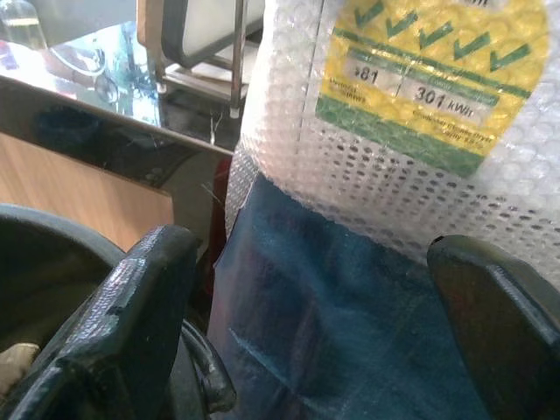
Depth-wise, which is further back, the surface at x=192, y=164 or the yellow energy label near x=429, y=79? surface at x=192, y=164
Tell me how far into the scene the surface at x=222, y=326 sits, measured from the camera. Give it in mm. 436
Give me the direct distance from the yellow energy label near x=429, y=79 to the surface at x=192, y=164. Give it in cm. 30.3
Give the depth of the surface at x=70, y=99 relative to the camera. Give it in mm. 419
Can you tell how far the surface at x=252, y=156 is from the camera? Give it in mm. 261
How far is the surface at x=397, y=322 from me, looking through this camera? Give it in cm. 27.7
